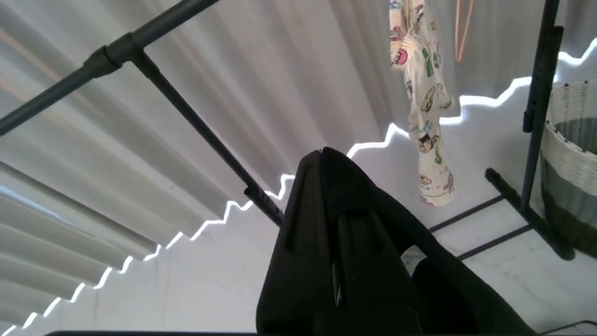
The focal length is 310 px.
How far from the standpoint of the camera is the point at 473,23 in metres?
1.177

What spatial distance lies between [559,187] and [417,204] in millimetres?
504

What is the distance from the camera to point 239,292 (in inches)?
56.09

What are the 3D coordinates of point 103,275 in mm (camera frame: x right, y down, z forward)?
(-1139, 606, 1763)

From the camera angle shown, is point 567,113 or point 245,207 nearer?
point 567,113

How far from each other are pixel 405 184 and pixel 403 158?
5.37 inches

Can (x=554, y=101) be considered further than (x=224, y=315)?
No

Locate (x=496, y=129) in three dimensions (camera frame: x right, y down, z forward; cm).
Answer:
(88.6, -19.2, 134.2)

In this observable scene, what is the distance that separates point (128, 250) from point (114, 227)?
0.779 feet

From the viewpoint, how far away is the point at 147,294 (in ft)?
5.310

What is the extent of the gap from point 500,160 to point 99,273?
2146 mm

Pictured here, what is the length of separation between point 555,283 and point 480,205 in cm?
34.2

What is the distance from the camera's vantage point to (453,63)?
129.4 centimetres

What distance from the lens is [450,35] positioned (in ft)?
3.887

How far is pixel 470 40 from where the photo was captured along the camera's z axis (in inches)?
48.51

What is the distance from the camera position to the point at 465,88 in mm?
1420

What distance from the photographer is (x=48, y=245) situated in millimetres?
1436

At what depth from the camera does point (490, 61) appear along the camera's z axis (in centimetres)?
133.8

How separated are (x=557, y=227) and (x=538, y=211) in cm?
8.0

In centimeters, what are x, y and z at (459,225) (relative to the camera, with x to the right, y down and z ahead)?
(65.3, 21.5, 122.2)

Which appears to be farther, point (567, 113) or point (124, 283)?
point (124, 283)
